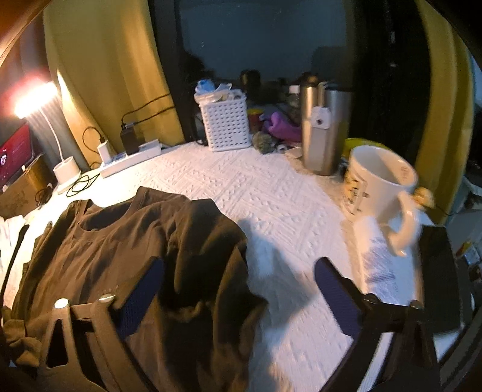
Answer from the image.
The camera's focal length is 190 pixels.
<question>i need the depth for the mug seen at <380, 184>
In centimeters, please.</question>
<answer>15.6 cm</answer>
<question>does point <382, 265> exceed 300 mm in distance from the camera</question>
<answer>no</answer>
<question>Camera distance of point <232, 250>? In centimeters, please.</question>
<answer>17.3 cm</answer>
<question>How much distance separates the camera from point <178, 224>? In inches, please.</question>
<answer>8.4 in</answer>
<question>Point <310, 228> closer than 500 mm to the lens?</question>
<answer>yes</answer>
